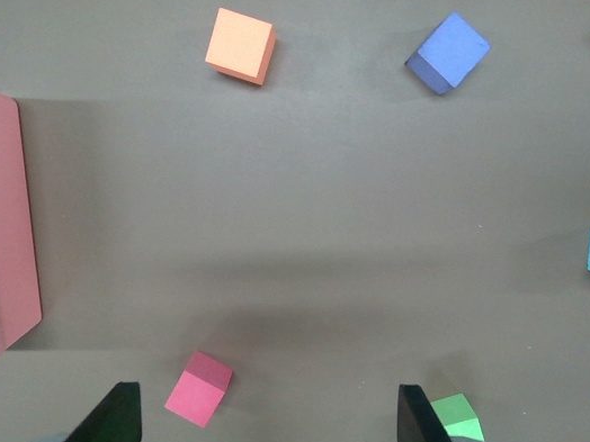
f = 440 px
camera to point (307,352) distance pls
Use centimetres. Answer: 59.1 centimetres
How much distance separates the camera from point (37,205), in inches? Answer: 22.6 inches
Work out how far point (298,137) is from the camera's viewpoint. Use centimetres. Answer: 55.5 centimetres
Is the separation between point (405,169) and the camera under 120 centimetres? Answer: yes
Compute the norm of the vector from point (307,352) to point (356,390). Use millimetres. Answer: 88 millimetres
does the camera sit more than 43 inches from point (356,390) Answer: no
